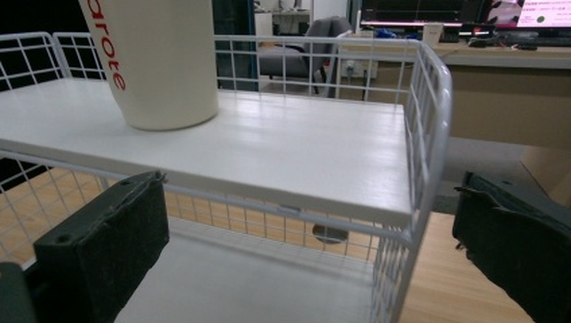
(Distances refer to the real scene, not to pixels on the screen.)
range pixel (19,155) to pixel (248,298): 22.1 centimetres
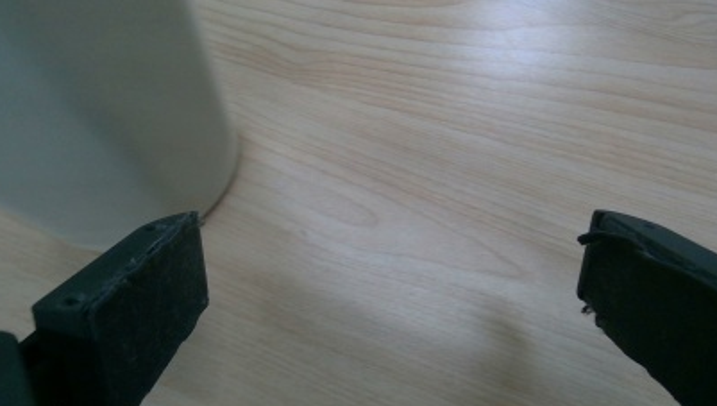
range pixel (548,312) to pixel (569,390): 2.2 centimetres
